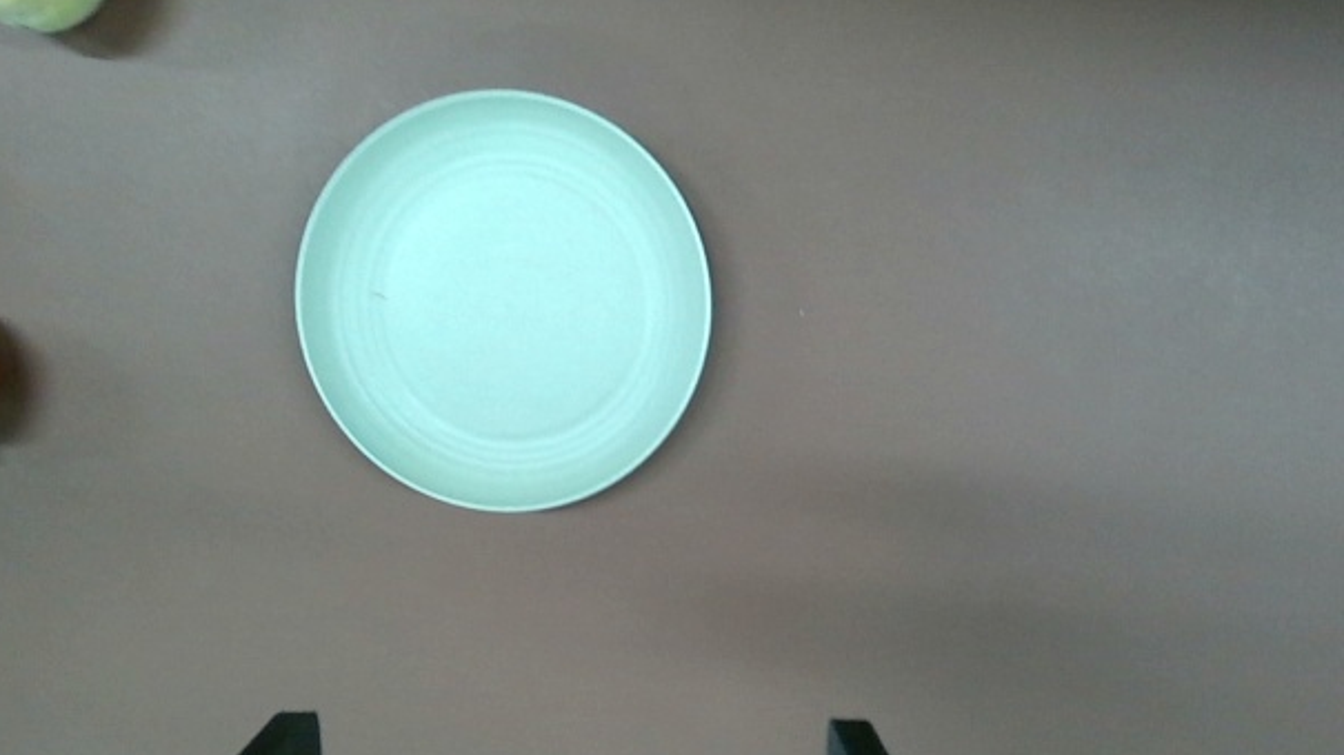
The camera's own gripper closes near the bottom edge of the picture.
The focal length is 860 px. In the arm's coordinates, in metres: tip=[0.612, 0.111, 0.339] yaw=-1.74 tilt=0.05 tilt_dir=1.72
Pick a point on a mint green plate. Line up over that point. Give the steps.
Mint green plate: at (507, 292)
Spot straight below the gripper: (638, 455)
Gap right in the image ≈ -0.074 m
Gap up in the image ≈ 0.092 m
Image right, in the arm's axes = (cos(yaw), sin(yaw)) = (cos(-1.74), sin(-1.74)) = (-0.168, -0.986)
Image up, in the arm's axes = (-sin(yaw), cos(yaw)) = (0.986, -0.168)
Move = gap right × image right + gap up × image up = -0.074 × (-0.168, -0.986) + 0.092 × (0.986, -0.168) = (0.103, 0.058) m
Target = tip + move = (0.612, 0.111) + (0.103, 0.058) = (0.715, 0.169) m
Length of the move = √(0.103² + 0.058²) = 0.118 m
Lined up to begin with (within 0.02 m)? 0.118 ≥ 0.02, so no
